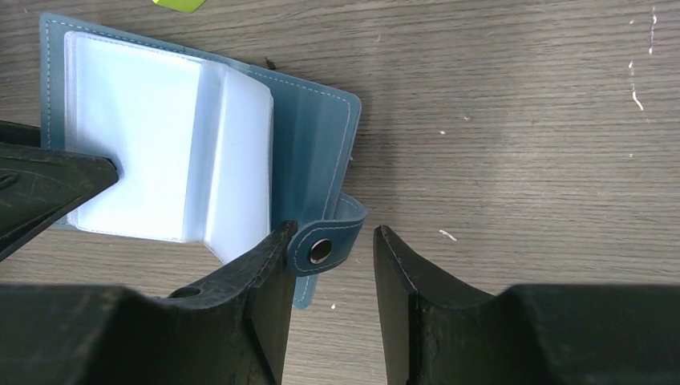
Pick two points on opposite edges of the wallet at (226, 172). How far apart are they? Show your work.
Real size ≈ 15.3 cm
Edge pixels: (40, 118), (365, 212)
Size in pixels = sqrt((365 - 40)^2 + (212 - 118)^2) = 338 px
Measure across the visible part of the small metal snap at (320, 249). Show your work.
Real size ≈ 1.0 cm
Edge pixels: (310, 261), (329, 241)
Size in pixels = sqrt((329 - 310)^2 + (261 - 241)^2) = 28 px
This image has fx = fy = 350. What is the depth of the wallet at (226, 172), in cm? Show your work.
Depth = focal length * real size / size in pixels = 350 * 15.3 / 338 = 15.8 cm
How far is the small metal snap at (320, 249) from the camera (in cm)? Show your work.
Depth = focal length * real size / size in pixels = 350 * 1.0 / 28 = 12.5 cm
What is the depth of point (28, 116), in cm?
20.8
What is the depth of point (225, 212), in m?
0.170
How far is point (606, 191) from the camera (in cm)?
15.3
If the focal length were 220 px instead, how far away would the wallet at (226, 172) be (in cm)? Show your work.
Depth = focal length * real size / size in pixels = 220 * 15.3 / 338 = 10.0 cm
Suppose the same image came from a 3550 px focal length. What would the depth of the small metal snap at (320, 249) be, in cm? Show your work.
Depth = focal length * real size / size in pixels = 3550 * 1.0 / 28 = 126.8 cm
